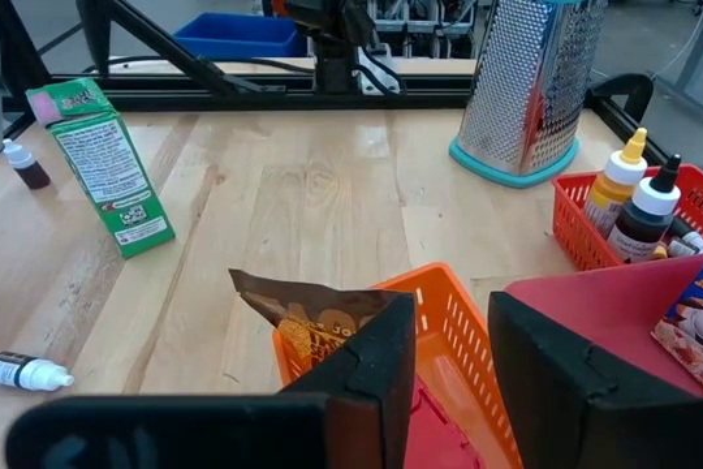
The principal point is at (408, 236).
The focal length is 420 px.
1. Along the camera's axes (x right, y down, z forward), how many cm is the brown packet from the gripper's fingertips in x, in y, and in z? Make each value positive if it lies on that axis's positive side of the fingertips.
-5.1, 1.5, 7.6
